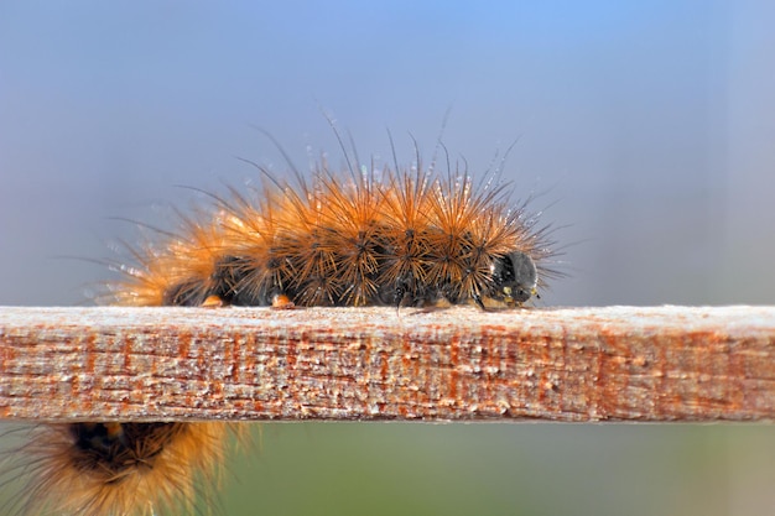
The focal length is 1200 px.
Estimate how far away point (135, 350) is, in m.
0.082
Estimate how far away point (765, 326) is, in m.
0.078
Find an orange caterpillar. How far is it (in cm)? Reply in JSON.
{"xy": [348, 245], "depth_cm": 10.3}
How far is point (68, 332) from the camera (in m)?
0.083
